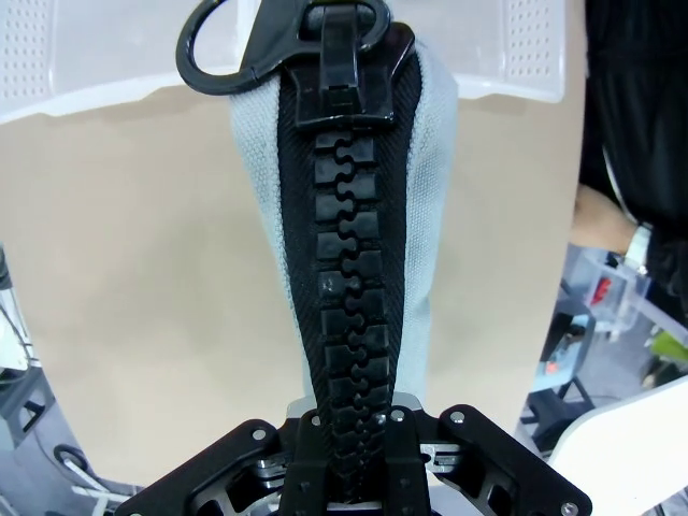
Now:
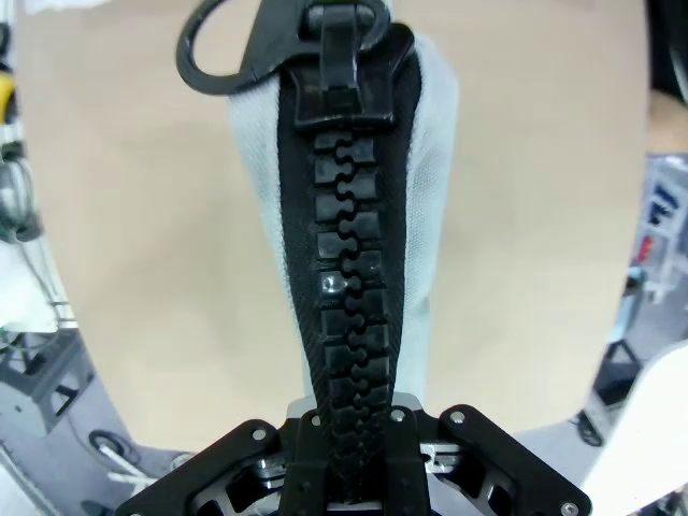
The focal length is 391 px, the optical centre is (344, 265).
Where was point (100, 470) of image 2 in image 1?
[64, 483]
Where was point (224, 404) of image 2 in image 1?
[173, 451]
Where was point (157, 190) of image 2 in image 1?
[110, 280]
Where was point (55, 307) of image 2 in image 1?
[25, 348]
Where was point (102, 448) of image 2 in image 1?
[67, 463]
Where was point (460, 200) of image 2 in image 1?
hidden
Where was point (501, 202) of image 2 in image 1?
hidden
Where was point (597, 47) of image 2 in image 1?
[520, 154]
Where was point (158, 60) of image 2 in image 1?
[107, 168]
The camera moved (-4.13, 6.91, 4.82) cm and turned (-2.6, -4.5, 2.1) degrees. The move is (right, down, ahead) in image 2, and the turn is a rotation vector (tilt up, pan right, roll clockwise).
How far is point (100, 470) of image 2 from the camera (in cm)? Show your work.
In image 1: (64, 483)
Lens distortion: too large to triangulate
Depth ≈ 180.3 cm
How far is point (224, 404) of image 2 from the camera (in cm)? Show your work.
In image 1: (173, 451)
Lens distortion: too large to triangulate
Depth ≈ 40.1 cm
